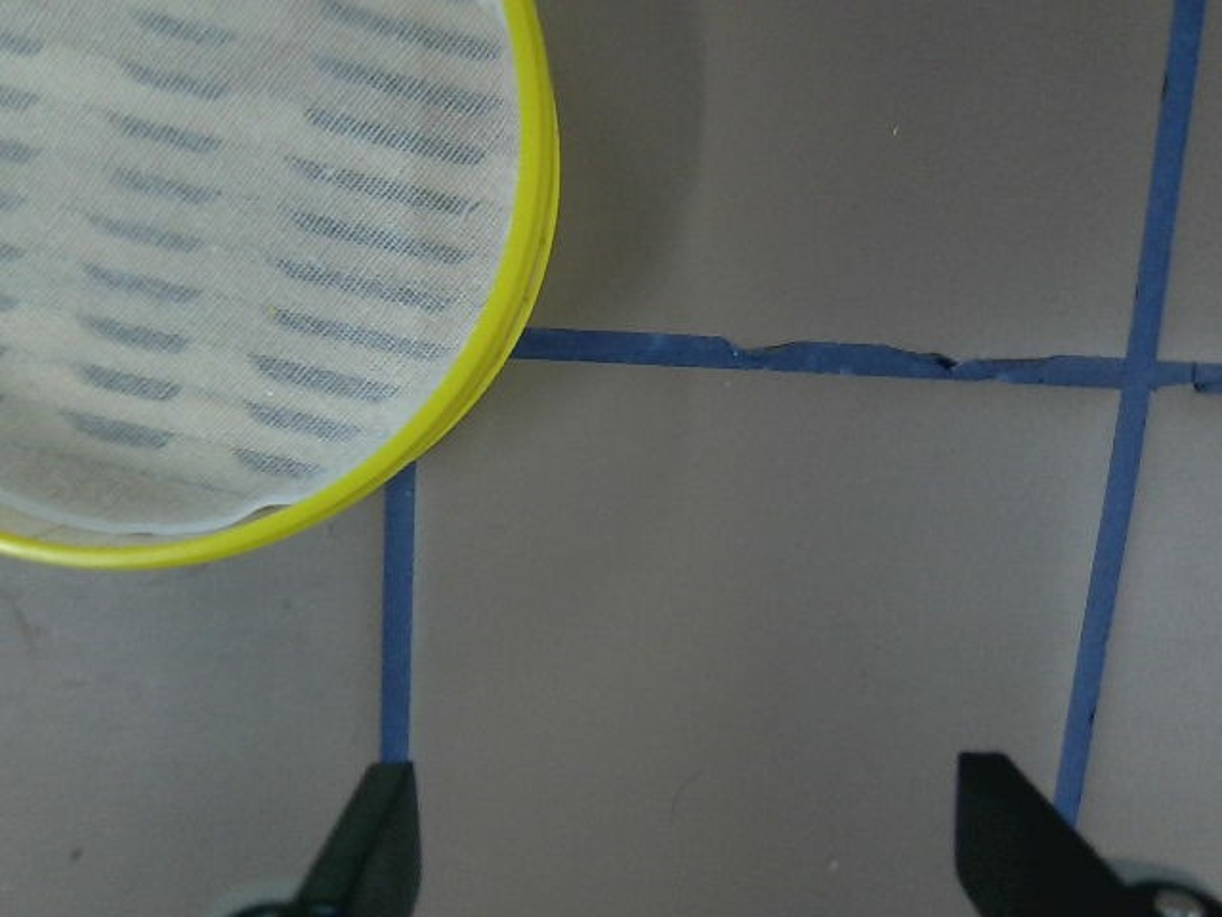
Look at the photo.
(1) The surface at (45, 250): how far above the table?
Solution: around 2.6cm
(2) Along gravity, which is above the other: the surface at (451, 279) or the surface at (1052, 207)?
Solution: the surface at (451, 279)
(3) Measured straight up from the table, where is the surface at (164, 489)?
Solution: around 2.9cm
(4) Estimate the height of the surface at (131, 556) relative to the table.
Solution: around 5.8cm
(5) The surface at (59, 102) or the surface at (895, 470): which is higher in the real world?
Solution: the surface at (59, 102)
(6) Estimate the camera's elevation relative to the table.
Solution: around 28.5cm
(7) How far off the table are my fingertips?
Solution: around 13.9cm
